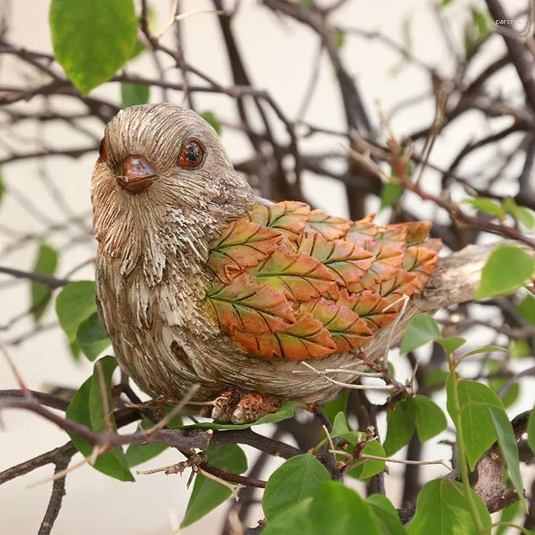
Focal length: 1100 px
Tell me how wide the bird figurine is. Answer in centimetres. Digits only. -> 7.1
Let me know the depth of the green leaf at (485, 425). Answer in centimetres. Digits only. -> 35.2
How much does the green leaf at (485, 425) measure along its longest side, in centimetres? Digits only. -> 4.6
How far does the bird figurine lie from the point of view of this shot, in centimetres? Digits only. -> 36.9
